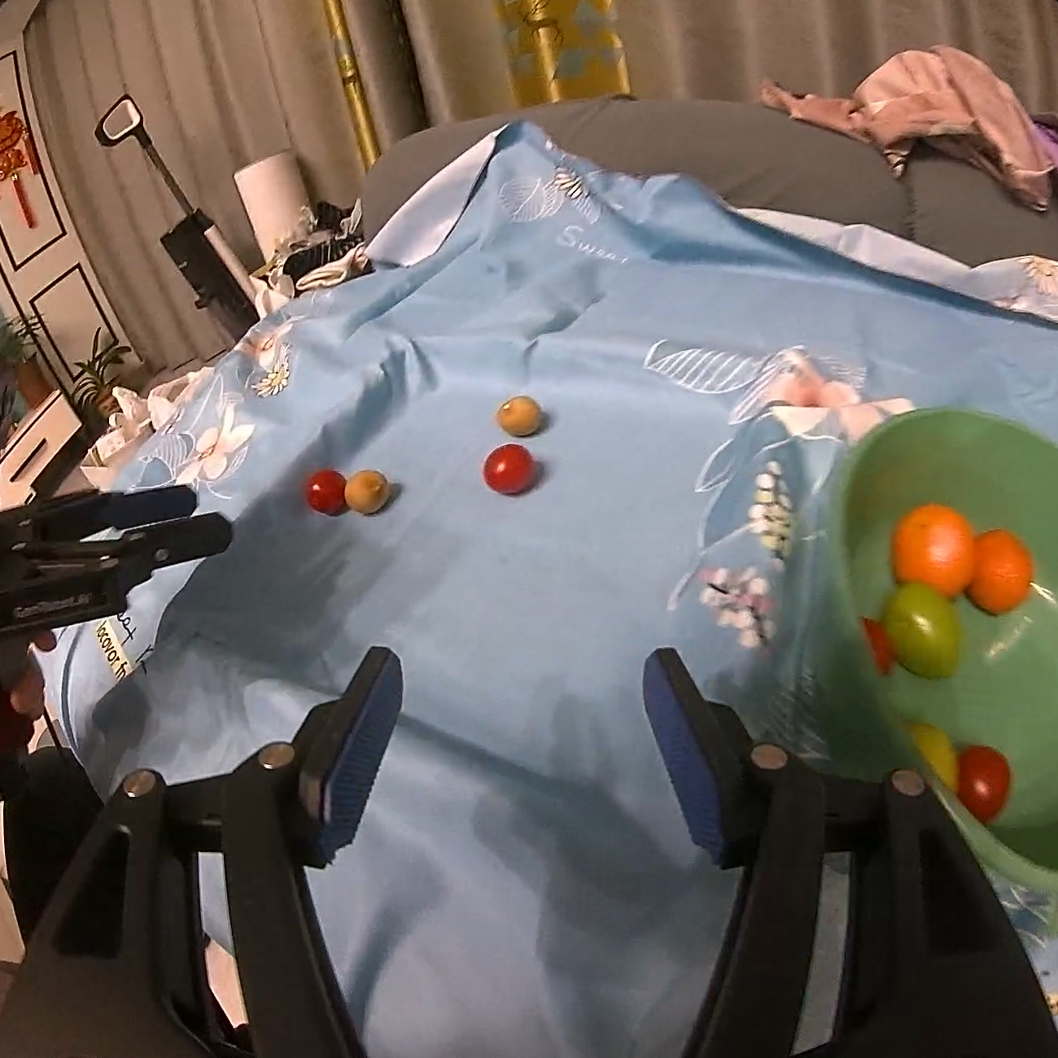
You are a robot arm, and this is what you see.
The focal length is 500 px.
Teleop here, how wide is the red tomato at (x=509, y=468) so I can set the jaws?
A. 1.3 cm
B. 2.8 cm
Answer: B. 2.8 cm
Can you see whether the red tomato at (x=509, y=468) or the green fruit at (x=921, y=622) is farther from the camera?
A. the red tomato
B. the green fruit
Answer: A. the red tomato
